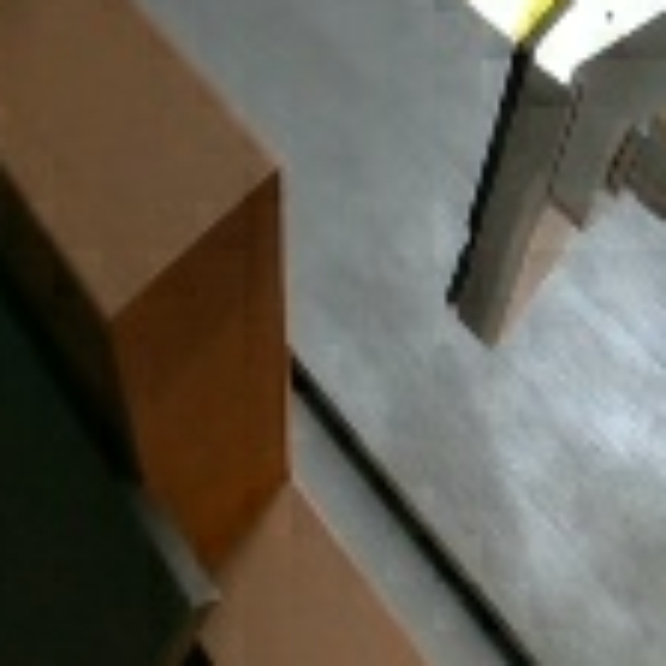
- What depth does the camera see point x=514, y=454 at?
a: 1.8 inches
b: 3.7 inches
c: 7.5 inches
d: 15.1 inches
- d
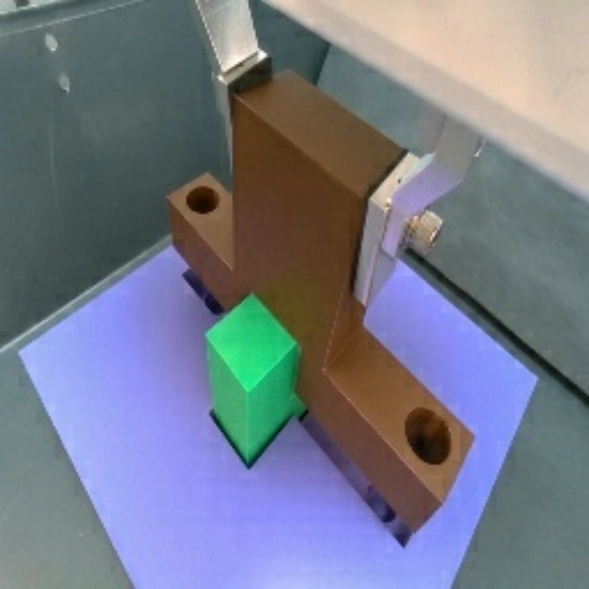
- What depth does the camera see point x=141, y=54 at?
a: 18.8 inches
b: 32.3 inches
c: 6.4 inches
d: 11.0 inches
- d
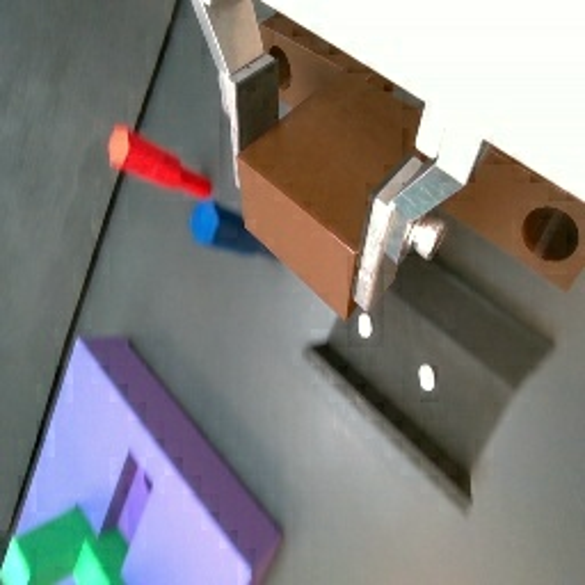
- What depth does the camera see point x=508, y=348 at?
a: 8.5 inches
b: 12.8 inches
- a
